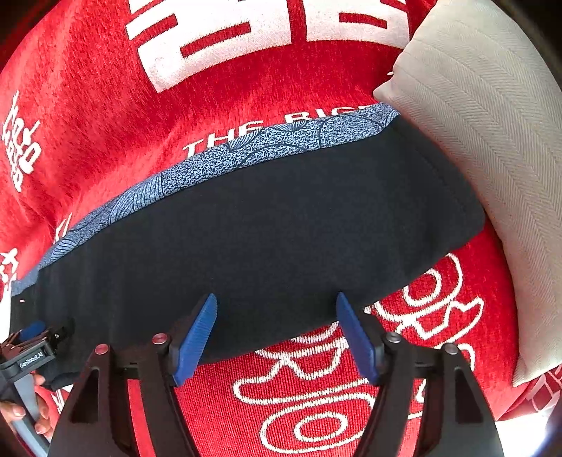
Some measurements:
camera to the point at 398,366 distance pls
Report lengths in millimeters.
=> Roughly 55 mm
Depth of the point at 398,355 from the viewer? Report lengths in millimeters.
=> Roughly 60 mm
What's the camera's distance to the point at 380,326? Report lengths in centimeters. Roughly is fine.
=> Roughly 8 cm
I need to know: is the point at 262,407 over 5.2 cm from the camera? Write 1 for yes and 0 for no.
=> 1
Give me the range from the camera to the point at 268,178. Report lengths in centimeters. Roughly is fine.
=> Roughly 15 cm
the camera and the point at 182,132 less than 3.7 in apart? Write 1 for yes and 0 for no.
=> 0
